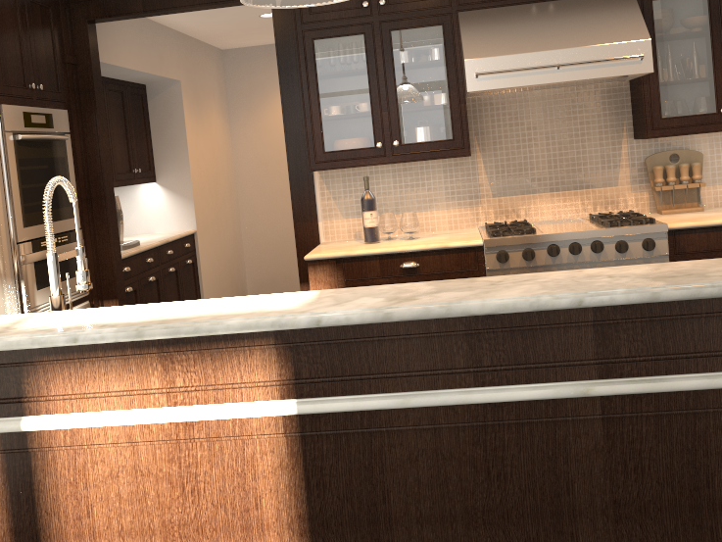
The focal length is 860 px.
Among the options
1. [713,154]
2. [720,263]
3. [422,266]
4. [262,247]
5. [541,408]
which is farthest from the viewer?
[262,247]

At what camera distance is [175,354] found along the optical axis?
6.22ft

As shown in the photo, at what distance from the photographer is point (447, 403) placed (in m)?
1.84

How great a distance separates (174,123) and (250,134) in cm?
158

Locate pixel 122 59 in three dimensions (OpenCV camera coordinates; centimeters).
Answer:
(-164, -146, 583)

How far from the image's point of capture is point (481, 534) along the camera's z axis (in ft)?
6.22

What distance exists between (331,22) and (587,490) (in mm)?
3436

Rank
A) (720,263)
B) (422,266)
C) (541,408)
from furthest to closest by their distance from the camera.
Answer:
(422,266) > (720,263) > (541,408)

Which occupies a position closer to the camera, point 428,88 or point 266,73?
point 428,88

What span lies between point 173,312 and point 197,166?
18.3 feet

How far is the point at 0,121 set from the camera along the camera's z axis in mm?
4154

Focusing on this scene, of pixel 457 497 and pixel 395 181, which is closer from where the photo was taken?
pixel 457 497

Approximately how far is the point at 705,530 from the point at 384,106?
328 cm

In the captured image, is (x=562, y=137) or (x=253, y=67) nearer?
(x=562, y=137)

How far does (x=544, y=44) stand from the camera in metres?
4.36

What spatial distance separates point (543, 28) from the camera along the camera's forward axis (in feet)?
14.6

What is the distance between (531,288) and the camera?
1883 mm

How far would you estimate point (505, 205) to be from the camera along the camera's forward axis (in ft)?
16.6

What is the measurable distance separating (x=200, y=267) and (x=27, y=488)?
541 cm

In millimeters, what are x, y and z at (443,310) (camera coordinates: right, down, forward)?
(170, 80, 1807)

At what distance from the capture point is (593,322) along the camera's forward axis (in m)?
1.80

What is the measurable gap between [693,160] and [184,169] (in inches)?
162

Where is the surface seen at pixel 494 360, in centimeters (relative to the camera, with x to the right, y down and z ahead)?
(28, 18, 184)
